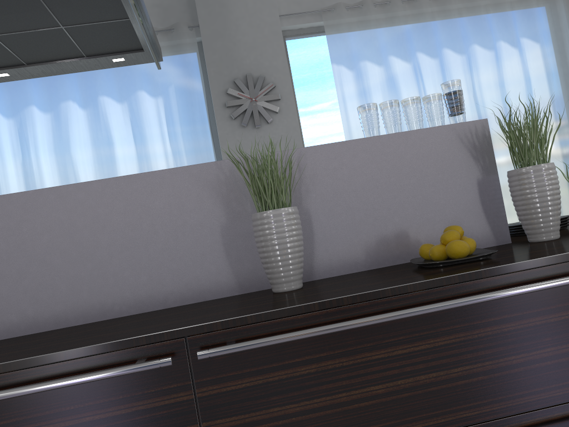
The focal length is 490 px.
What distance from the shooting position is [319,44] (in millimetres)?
4956

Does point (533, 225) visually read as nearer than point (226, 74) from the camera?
Yes

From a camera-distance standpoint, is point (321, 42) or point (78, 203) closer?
point (78, 203)

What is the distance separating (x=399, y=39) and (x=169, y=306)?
4.07 m

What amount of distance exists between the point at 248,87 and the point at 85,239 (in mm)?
3203

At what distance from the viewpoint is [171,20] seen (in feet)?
15.4

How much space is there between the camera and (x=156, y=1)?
467cm

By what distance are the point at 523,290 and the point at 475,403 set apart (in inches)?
11.7

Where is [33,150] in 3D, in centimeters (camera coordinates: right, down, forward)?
(-226, -56, 443)

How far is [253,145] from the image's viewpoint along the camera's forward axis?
454cm

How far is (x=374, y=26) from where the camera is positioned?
15.7 ft

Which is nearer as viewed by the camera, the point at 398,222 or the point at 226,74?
the point at 398,222

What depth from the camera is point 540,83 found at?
16.3 feet

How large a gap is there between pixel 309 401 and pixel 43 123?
413cm

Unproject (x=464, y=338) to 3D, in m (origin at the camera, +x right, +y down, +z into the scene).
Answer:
(0.44, 0.30, 1.20)

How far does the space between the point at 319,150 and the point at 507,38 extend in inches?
166

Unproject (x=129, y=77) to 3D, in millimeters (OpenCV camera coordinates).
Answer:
(-1427, -1253, 4545)

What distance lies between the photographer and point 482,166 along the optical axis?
5.67 ft

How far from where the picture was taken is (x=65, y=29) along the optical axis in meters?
2.10

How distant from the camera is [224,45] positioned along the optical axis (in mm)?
4566

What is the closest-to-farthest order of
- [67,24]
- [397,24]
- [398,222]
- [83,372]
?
[83,372]
[398,222]
[67,24]
[397,24]

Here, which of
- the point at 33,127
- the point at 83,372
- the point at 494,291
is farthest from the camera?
the point at 33,127

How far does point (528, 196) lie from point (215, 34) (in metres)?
3.67
